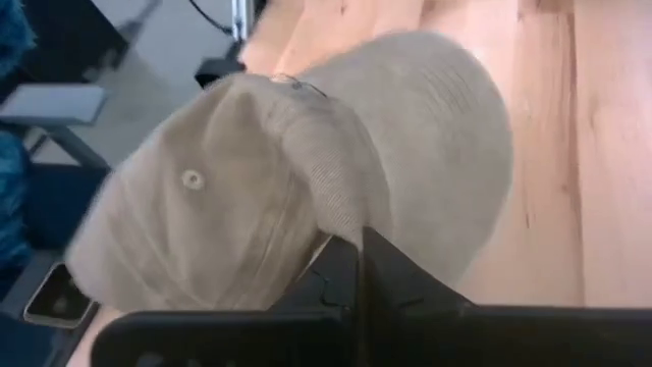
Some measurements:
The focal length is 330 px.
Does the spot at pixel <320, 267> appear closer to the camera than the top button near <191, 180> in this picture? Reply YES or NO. YES
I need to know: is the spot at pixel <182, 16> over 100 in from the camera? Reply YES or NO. NO
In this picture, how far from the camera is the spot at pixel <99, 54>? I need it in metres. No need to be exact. Estimated at 1.72 m.
